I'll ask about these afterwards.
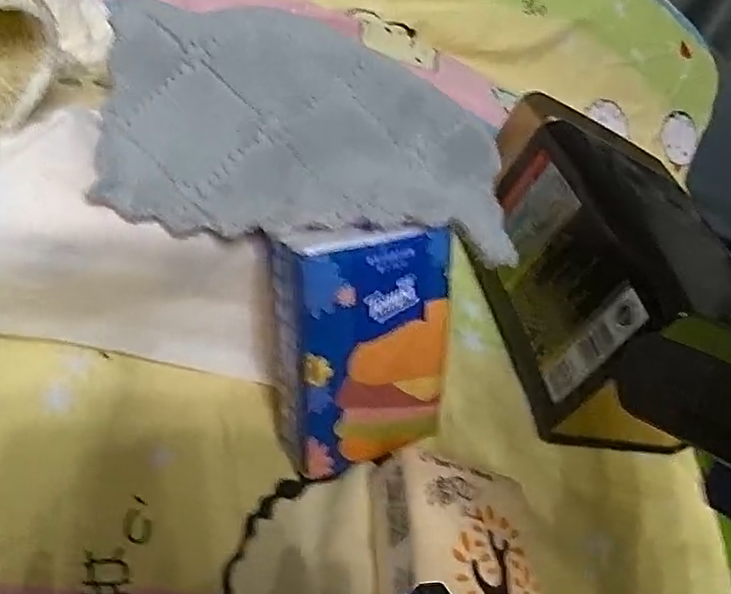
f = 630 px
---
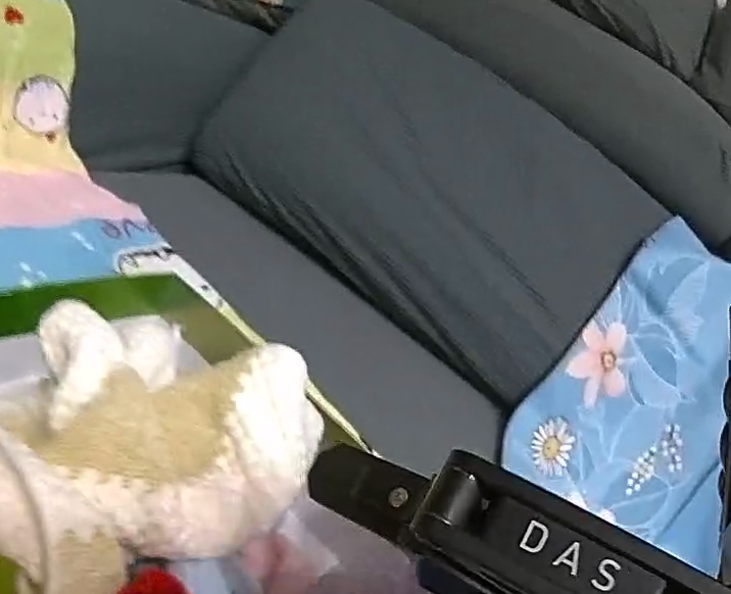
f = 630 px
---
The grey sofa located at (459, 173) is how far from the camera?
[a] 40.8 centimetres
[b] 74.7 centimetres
[b] 74.7 centimetres
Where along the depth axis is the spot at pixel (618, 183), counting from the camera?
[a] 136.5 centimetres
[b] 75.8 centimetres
[b] 75.8 centimetres
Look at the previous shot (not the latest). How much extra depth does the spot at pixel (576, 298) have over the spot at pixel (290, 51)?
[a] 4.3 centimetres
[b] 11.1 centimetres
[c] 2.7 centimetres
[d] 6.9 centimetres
[d] 6.9 centimetres
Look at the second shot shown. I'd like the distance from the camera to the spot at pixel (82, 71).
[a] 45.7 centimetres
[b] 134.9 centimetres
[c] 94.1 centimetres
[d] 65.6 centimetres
[d] 65.6 centimetres
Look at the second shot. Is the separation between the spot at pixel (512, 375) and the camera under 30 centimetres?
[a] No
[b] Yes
[a] No
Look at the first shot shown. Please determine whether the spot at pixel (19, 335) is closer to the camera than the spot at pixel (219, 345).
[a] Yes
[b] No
[a] Yes
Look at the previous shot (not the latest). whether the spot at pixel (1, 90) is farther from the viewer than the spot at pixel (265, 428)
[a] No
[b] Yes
[a] No
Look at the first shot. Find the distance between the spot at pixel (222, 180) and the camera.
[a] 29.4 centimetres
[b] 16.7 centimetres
[b] 16.7 centimetres
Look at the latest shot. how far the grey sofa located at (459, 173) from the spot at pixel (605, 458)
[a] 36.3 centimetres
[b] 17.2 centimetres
[a] 36.3 centimetres
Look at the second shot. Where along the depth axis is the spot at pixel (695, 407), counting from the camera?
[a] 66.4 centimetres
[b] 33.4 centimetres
[a] 66.4 centimetres
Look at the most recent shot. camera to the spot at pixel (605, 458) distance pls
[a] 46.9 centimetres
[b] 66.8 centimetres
[b] 66.8 centimetres
